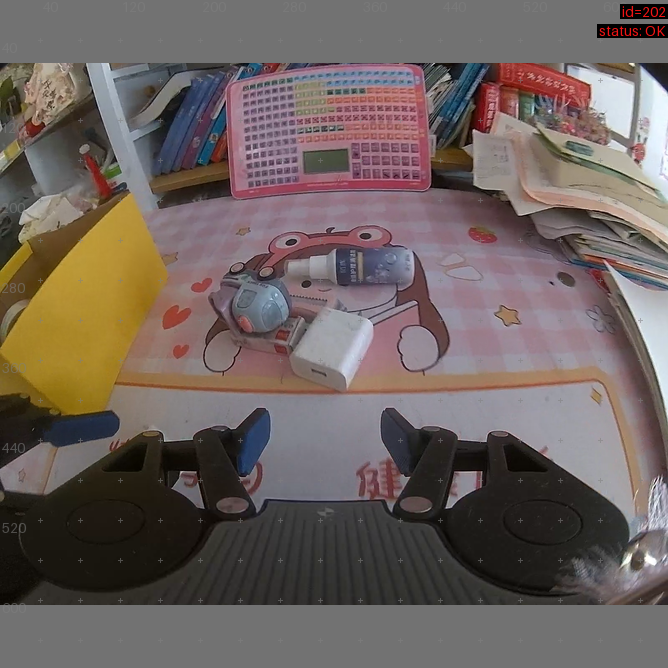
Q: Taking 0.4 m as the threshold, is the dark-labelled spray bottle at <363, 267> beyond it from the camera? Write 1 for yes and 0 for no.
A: 0
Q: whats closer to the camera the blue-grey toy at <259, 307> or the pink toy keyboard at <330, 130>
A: The blue-grey toy.
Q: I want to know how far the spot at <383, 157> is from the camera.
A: 0.396 m.
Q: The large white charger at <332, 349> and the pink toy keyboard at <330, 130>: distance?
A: 0.364 m.
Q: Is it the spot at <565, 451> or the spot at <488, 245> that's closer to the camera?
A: The spot at <565, 451>.
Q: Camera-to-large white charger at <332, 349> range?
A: 0.211 m.
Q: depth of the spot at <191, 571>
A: 0.038 m.
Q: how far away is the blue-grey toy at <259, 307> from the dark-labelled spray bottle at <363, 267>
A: 0.103 m.
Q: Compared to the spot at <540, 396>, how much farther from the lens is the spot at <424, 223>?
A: 0.160 m.
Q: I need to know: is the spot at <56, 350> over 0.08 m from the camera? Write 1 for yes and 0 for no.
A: 1
